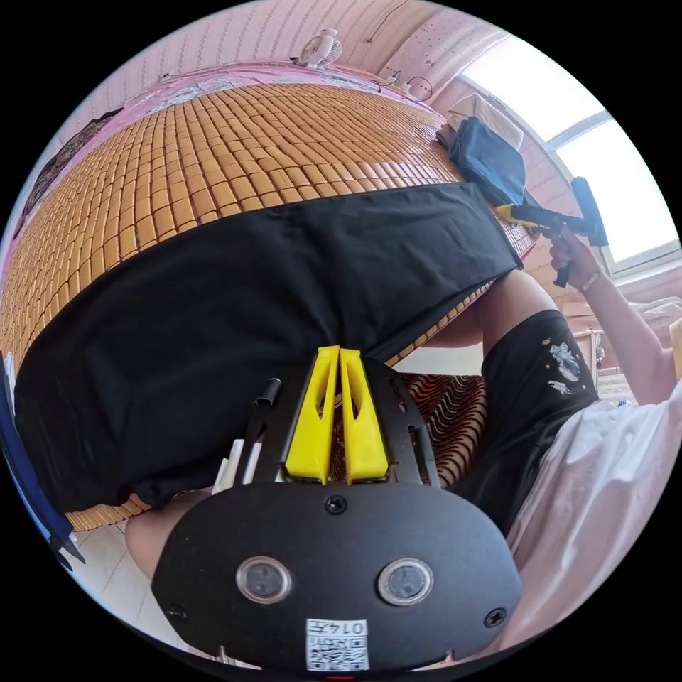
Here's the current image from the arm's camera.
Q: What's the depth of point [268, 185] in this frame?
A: 177 mm
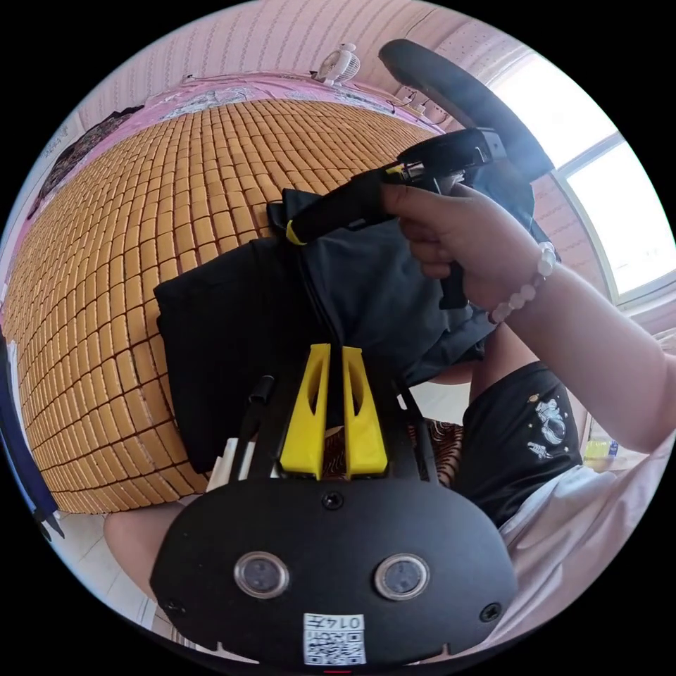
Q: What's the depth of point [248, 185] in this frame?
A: 199 mm
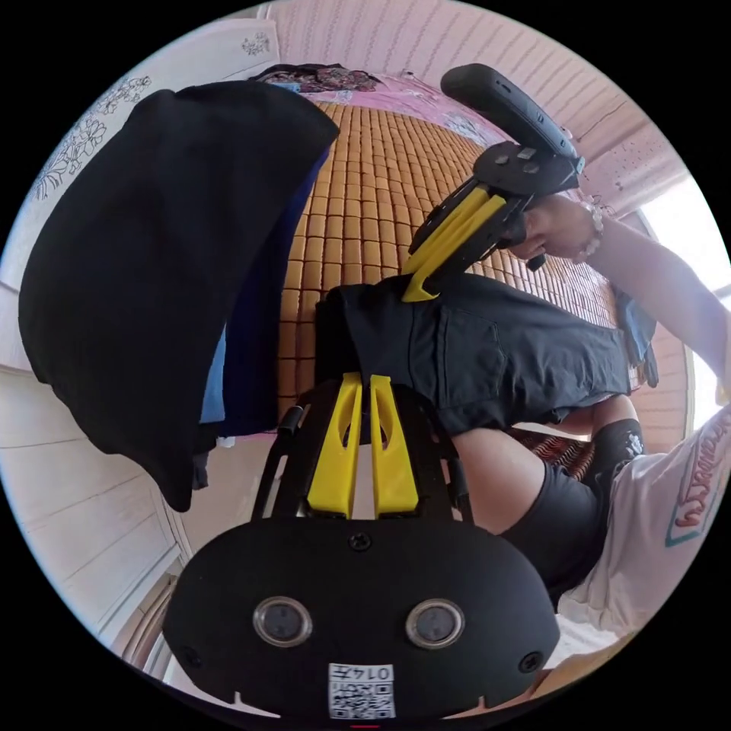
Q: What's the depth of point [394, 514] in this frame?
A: 60 mm
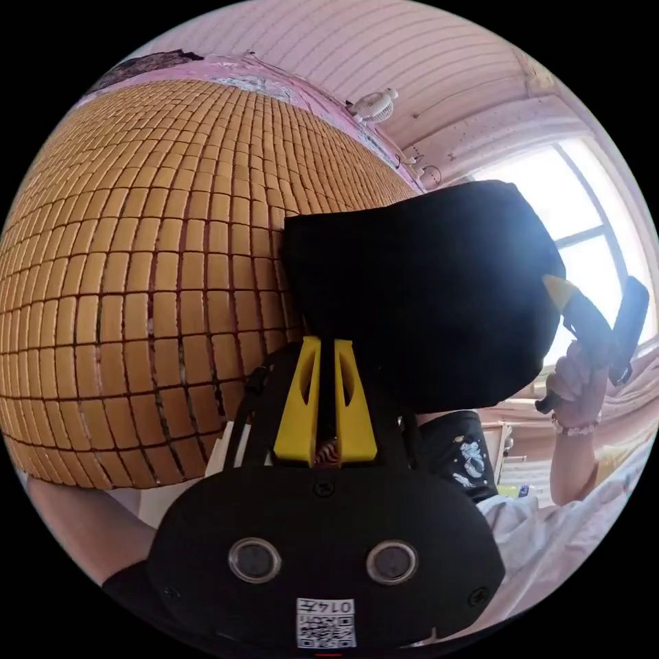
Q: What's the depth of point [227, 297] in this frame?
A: 156 mm
